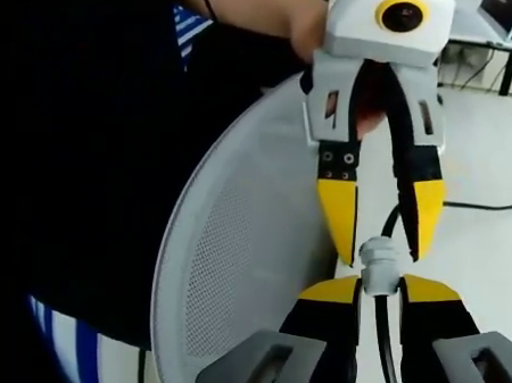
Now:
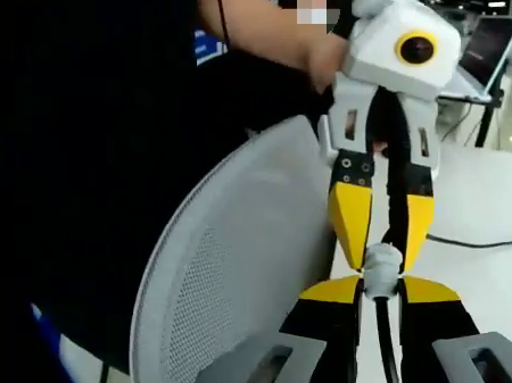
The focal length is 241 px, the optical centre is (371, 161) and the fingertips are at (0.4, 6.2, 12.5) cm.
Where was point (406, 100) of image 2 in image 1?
[401, 70]
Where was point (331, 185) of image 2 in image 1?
[317, 176]
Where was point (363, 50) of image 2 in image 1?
[340, 23]
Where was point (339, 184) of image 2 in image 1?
[320, 181]
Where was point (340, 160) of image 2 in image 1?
[321, 153]
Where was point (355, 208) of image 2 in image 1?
[339, 206]
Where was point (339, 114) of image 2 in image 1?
[319, 97]
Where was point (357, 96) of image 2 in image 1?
[339, 74]
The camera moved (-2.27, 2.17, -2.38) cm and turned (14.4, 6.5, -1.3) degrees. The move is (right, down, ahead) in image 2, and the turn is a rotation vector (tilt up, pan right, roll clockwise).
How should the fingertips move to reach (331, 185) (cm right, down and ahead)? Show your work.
Match in image 1: (317, 176)
Lens distortion: small
Corrected for the turn = (317, 176) rotated by (-14.4, -6.5, 1.3) degrees = (283, 239)
Shift in y = 239 - 185 = 54 px
Pixels from centre = 239 - 161 = 78 px
Depth = (focal length * move down - pixels from centre * move ahead) / shift = (241 * 2.17 - 78 * (-2.38)) / 54 = (522.97 - (-185.64)) / 54 = 708.61 / 54 = 13.1 cm
Right of the camera = (x - centre x) * depth / focal length = (331 - 371) * 13.1 / 241 = -2.2 cm
Down from the camera = (y - centre y) * depth / focal length = (185 - 161) * 13.1 / 241 = 1.3 cm
From the fingertips = (right, down, depth) - fingertips = (-2.2, 1.3, 13.1) - (0.4, 6.2, 12.5) = (-2.6, -4.9, 0.6) cm
Between the fingers? no
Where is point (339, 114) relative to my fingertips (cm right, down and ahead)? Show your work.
Match in image 1: (319, 97)
Lens distortion: small
Corrected for the turn = (319, 97) rotated by (-14.4, -6.5, 1.3) degrees = (293, 157)
Shift in x = 293 - 339 = -46 px
Pixels from centre = 293 - 371 = -78 px
Depth = (focal length * move right - pixels from centre * move ahead) / shift = (241 * (-2.27) - (-78) * (-2.38)) / (-46) = (-547.07 - 185.64) / (-46) = -732.71 / (-46) = 15.9 cm
Right of the camera = (x - centre x) * depth / focal length = (339 - 371) * 15.9 / 241 = -2.1 cm
Down from the camera = (y - centre y) * depth / focal length = (114 - 161) * 15.9 / 241 = -3.1 cm
From the fingertips = (right, down, depth) - fingertips = (-2.1, -3.1, 15.9) - (0.4, 6.2, 12.5) = (-2.5, -9.3, 3.4) cm
Between the fingers? no
